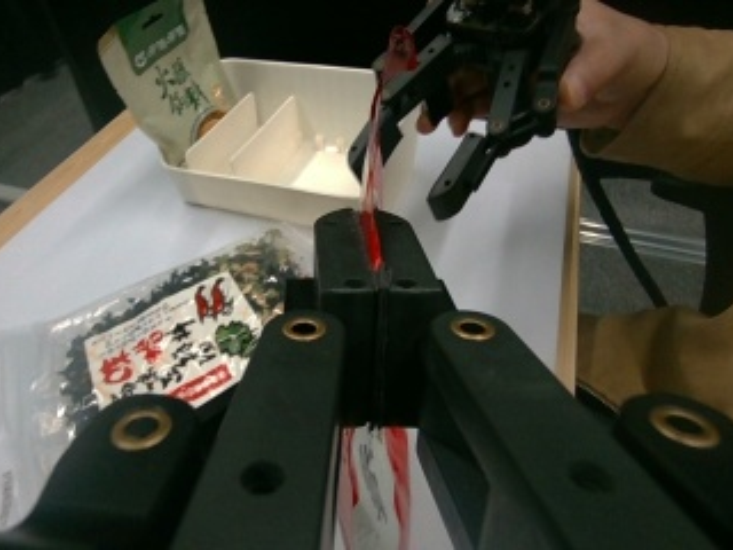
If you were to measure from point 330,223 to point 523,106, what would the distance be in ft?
0.527

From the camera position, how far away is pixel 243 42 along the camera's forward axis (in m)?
0.978

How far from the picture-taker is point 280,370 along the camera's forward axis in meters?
0.068

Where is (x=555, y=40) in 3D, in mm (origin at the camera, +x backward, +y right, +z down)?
(-240, 88, -110)

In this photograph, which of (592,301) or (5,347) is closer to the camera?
(5,347)

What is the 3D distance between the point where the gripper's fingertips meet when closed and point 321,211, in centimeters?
32.3

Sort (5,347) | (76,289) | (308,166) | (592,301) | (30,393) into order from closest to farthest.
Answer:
(30,393)
(5,347)
(76,289)
(308,166)
(592,301)

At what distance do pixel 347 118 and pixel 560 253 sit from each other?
24.3 cm

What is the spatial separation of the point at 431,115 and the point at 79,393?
0.980 ft

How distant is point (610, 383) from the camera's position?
411 millimetres

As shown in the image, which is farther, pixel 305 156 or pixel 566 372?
pixel 305 156

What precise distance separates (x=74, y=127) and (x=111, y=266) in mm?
1898

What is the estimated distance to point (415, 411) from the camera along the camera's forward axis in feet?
0.304

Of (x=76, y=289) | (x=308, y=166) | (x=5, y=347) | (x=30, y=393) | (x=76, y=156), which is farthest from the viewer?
(x=76, y=156)

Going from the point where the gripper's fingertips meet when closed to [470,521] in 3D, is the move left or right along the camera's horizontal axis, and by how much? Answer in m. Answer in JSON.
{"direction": "right", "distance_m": 0.019}

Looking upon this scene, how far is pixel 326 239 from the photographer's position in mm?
107

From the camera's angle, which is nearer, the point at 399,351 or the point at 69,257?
the point at 399,351

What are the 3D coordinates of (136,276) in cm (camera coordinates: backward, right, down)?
(-42.2, -20.3, 0.1)

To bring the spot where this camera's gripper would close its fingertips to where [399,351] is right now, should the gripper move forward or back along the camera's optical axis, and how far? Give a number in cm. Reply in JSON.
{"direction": "back", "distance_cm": 1.9}

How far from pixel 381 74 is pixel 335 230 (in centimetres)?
18.5

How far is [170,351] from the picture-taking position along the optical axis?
0.337 metres

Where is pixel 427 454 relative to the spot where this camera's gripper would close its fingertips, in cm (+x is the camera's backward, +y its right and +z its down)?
(2.1, 1.5, 3.6)

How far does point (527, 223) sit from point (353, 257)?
0.384 m

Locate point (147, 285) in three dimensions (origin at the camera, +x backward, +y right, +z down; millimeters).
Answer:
(-392, -178, 8)

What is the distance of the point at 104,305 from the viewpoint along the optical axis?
0.381 m

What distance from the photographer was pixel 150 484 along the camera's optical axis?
51 millimetres

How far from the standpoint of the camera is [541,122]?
0.774ft
